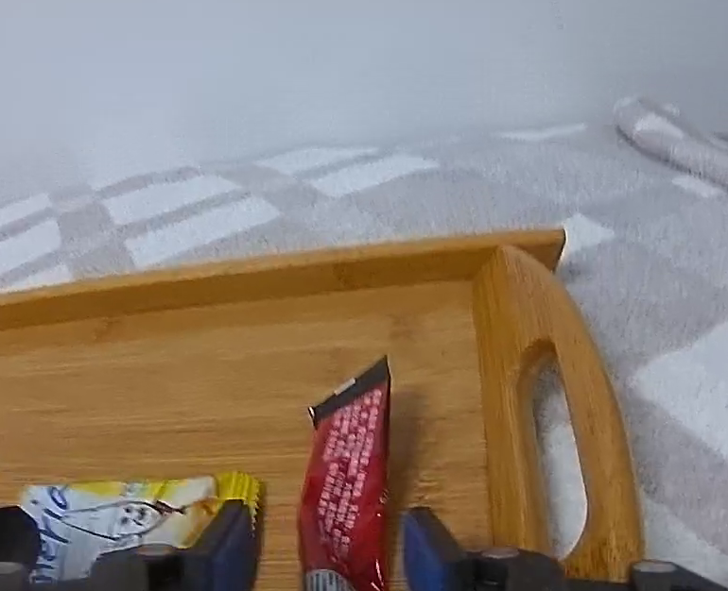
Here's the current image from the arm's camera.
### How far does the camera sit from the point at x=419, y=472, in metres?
0.218

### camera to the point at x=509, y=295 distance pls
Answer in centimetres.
26.4

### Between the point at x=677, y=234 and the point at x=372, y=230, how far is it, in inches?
6.5

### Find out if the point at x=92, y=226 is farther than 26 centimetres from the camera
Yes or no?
Yes

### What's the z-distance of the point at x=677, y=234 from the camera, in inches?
13.6

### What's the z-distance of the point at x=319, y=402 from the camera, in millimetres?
230

